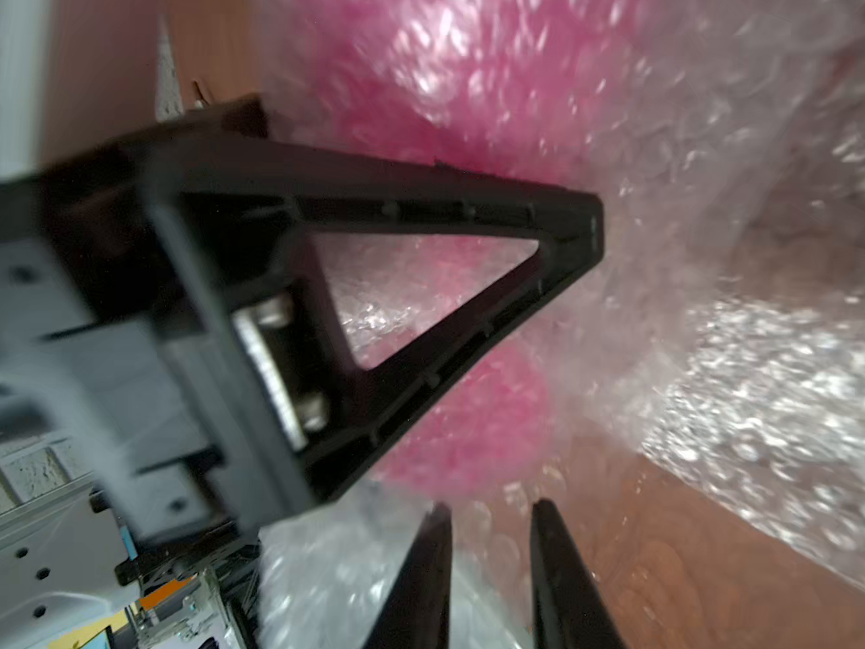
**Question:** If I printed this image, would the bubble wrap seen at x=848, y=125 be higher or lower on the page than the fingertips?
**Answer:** Higher.

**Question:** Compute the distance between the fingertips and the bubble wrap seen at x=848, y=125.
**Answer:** 109mm.

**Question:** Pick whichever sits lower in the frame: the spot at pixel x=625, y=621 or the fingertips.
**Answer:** The spot at pixel x=625, y=621.

